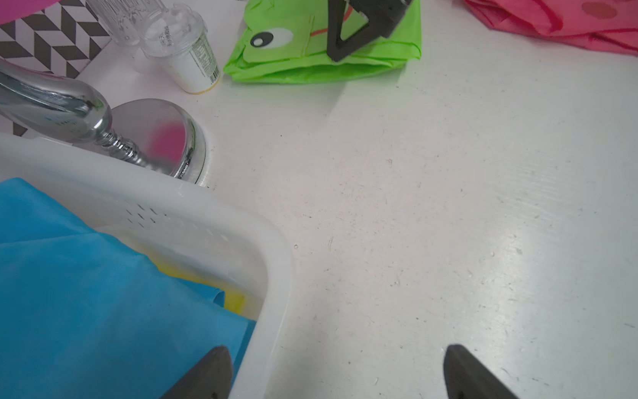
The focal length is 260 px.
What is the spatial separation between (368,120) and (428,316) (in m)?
0.185

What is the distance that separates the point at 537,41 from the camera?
29.6 centimetres

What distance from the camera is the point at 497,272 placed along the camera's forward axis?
0.212 meters

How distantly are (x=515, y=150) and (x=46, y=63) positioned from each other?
56.2 centimetres

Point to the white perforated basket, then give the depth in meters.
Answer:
(277, 247), 0.136 meters

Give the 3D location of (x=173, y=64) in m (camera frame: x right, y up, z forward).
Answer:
(-0.160, 0.138, 0.277)

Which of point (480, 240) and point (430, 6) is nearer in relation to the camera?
point (480, 240)

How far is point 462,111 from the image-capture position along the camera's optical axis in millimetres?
272

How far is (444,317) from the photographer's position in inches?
7.99

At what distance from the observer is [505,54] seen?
11.57 inches

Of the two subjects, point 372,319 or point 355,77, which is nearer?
point 372,319

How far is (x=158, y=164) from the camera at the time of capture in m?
0.260

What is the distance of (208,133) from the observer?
11.66 inches

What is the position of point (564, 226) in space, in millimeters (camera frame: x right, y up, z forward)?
(207, -21, 220)

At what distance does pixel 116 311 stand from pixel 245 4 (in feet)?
1.333

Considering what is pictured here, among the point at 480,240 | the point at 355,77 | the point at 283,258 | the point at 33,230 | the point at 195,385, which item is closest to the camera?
the point at 195,385

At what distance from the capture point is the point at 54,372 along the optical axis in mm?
133

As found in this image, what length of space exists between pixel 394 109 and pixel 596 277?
215 millimetres
